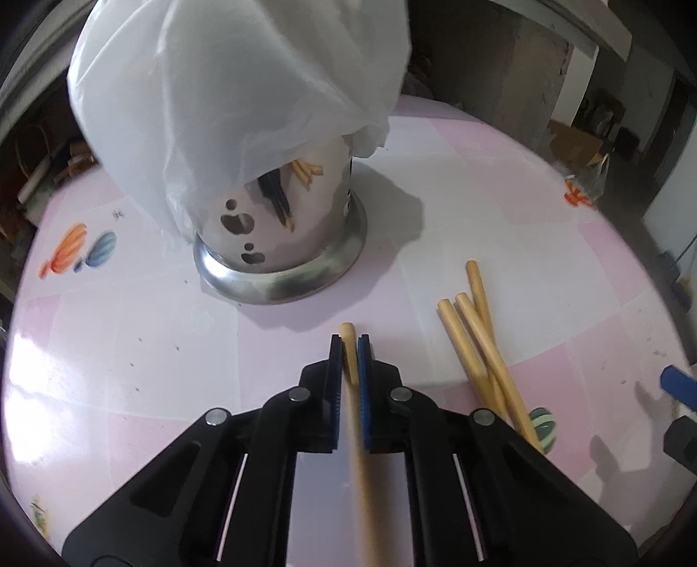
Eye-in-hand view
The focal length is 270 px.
the point at <394, 340> camera range: 135 mm
closer one (the point at <226, 279>, the point at <360, 173>): the point at <226, 279>
d_depth(the point at <545, 233>, the point at <312, 469>): 85 mm
the point at <360, 258> camera depth: 162 mm
camera-to-point at <268, 421> distance: 65 mm
line length the point at <394, 340> to the point at <545, 233>: 170 mm
the point at <268, 421>–the point at <360, 258> distance: 114 mm
Euclidean the point at <312, 469>–the point at <226, 279>: 110 mm
